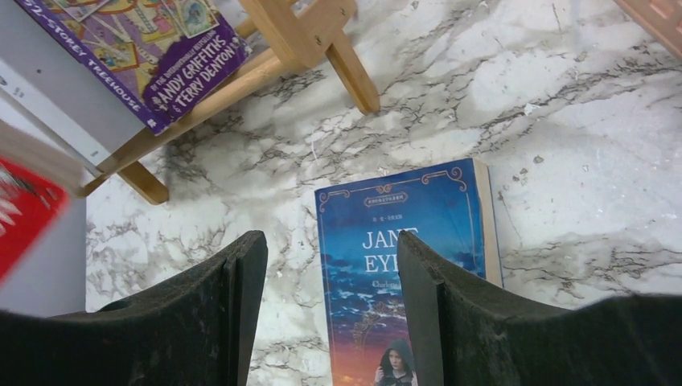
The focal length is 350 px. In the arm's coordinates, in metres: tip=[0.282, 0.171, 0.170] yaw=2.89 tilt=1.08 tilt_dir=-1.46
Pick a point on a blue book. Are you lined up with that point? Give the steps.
Blue book: pixel (429, 201)
Spot straight below the gripper: (445, 233)
Gap right in the picture: about -0.001 m
Gap up in the picture: about 0.024 m
Picture right, in the arm's axes = (cos(yaw), sin(yaw)) = (cos(2.89), sin(2.89)) = (-0.969, 0.249)
Picture up, in the arm's axes = (-sin(yaw), cos(yaw)) = (-0.249, -0.969)
Move = gap right * picture right + gap up * picture up = -0.001 * (-0.969, 0.249) + 0.024 * (-0.249, -0.969) = (-0.005, -0.024) m
Goal = tip + move = (0.282, 0.171) + (-0.005, -0.024) = (0.277, 0.147) m
Length of the move = sqrt((-0.005)^2 + (-0.024)^2) = 0.025 m
Lined up (within 0.02 m)? 0.025 >= 0.02, so no
